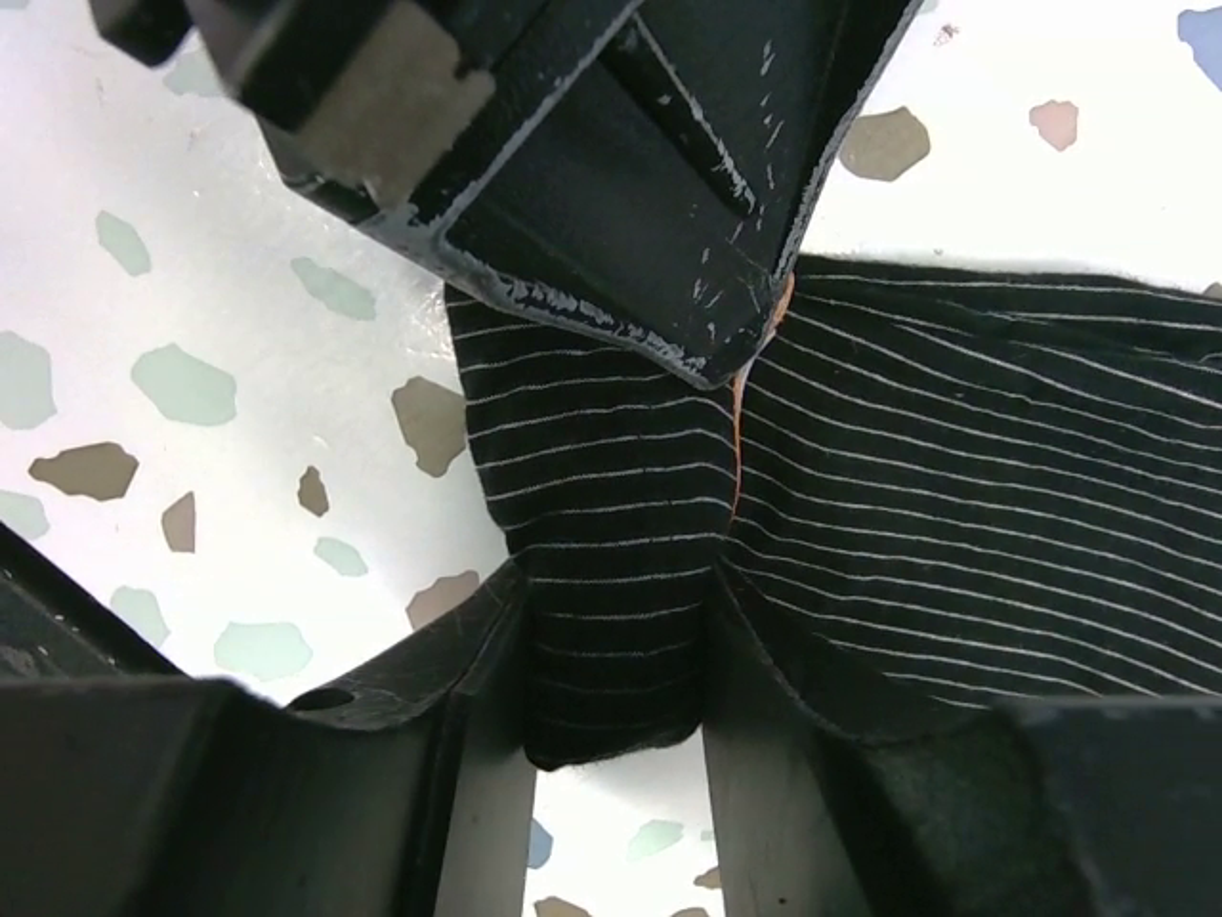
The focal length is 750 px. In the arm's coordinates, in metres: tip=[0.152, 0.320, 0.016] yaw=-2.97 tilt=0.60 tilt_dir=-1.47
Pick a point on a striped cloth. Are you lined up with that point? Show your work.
Striped cloth: at (982, 453)
Going straight down, the gripper lands at: (619, 560)
Offset right in the picture ≈ 0.072 m
Offset up in the picture ≈ 0.020 m
Picture right, in the arm's axes = (cos(yaw), sin(yaw)) = (cos(-2.97), sin(-2.97)) = (-0.985, -0.171)
Picture up, in the arm's axes = (-sin(yaw), cos(yaw)) = (0.171, -0.985)
Move = offset right · picture right + offset up · picture up = 0.072 · (-0.985, -0.171) + 0.020 · (0.171, -0.985) = (-0.067, -0.032) m
New position = tip + move = (0.152, 0.320) + (-0.067, -0.032) = (0.085, 0.288) m
Distance to move = √((-0.067)² + (-0.032)²) = 0.074 m
Lined up (within 0.02 m)? 0.074 ≥ 0.02, so no
